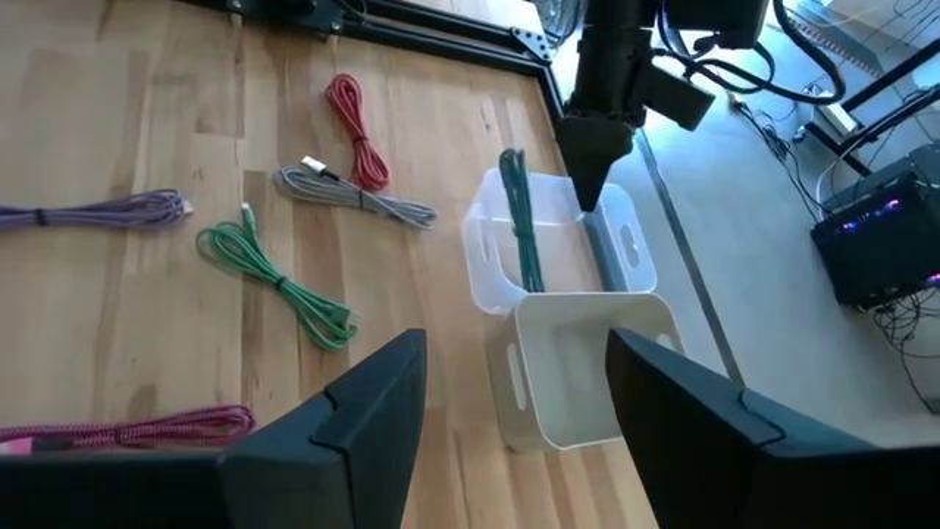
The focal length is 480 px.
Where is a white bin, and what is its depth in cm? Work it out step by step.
Position in the image: (547, 350)
Opposite edges: (582, 294), (589, 444)
Size in the image = √((589 − 582)² + (444 − 294)²) = 150 px
Physical size ≈ 15.6 cm
Depth = focal length × physical size ÷ size in the image = 480 × 15.6 ÷ 150 = 49.9 cm
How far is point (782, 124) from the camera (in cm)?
300.5
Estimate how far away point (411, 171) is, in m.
0.555
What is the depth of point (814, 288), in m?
2.352
